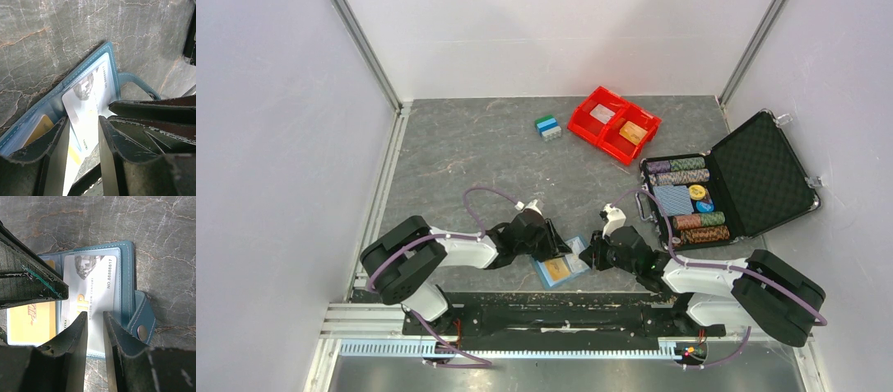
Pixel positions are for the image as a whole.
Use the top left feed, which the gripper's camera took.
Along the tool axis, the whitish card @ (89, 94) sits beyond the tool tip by 0.020 m.
